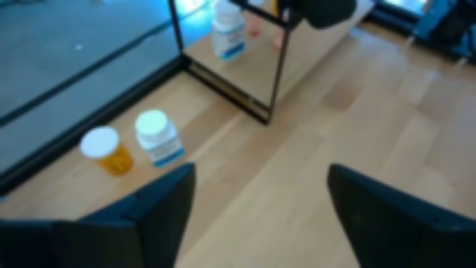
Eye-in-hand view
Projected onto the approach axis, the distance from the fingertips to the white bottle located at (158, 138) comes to 0.18 m.
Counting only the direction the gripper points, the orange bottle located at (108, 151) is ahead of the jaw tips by 0.17 m.
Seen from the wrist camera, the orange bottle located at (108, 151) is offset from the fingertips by 0.17 m left.
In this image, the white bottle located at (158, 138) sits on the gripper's left.
